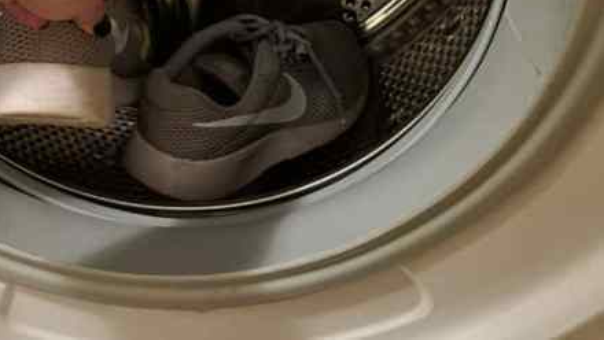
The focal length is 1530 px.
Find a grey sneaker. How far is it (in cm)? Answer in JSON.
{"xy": [245, 103], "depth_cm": 113.6}
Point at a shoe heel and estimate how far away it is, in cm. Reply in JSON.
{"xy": [45, 95], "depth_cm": 100.7}
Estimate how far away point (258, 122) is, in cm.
114.4
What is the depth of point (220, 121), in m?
1.132
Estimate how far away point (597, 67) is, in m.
0.903
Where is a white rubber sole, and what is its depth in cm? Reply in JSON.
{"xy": [228, 165], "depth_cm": 113.1}
